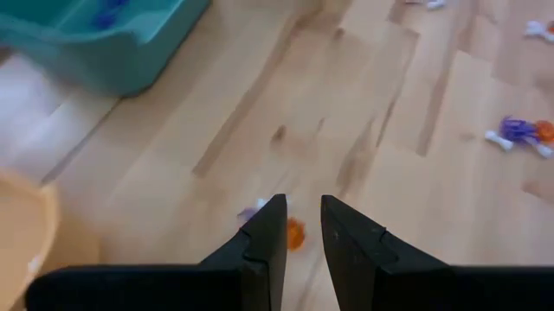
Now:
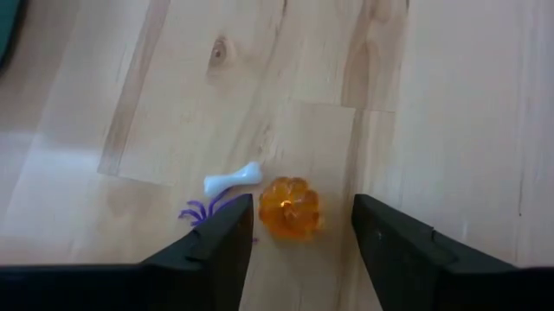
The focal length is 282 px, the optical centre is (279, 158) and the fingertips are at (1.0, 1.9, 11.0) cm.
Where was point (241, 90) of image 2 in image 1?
[287, 158]
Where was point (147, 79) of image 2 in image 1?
[234, 135]
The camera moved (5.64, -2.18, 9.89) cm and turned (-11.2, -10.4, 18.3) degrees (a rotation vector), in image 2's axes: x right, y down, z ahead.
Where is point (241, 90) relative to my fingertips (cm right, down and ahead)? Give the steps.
Match in image 1: (287, 158)
Lens distortion: small
Corrected for the turn = (287, 158) rotated by (11.2, 10.4, -18.3) degrees = (330, 91)
Shift in x = 330 − 241 = 89 px
Pixels from centre = 330 − 279 = 51 px
Depth = (focal length × move right − pixels from centre × move ahead) / shift = (282 × 5.64 − 51 × 9.89) / 89 = (1590.48 − 504.39) / 89 = 1086.09 / 89 = 12.2 cm
Right of the camera = (x − centre x) × depth / focal length = (241 − 279) × 12.2 / 282 = -1.6 cm
Down from the camera = (y − centre y) × depth / focal length = (90 − 158) × 12.2 / 282 = -2.9 cm
From the fingertips = (right, down, depth) − fingertips = (-1.6, -2.9, 12.2) − (1.0, 1.9, 11.0) = (-2.6, -4.8, 1.2) cm
Would closing now pinch that exact spot? no
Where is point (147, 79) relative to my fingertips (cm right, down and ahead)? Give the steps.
Match in image 1: (234, 135)
Lens distortion: small
Corrected for the turn = (234, 135) rotated by (11.2, 10.4, -18.3) degrees = (270, 87)
Shift in x = 270 − 147 = 123 px
Pixels from centre = 270 − 279 = -9 px
Depth = (focal length × move right − pixels from centre × move ahead) / shift = (282 × 5.64 − (-9) × 9.89) / 123 = (1590.48 − (-89.01)) / 123 = 1679.49 / 123 = 13.7 cm
Right of the camera = (x − centre x) × depth / focal length = (147 − 279) × 13.7 / 282 = -6.4 cm
Down from the camera = (y − centre y) × depth / focal length = (79 − 158) × 13.7 / 282 = -3.8 cm
From the fingertips = (right, down, depth) − fingertips = (-6.4, -3.8, 13.7) − (1.0, 1.9, 11.0) = (-7.4, -5.7, 2.7) cm
Would closing now pinch that exact spot? no
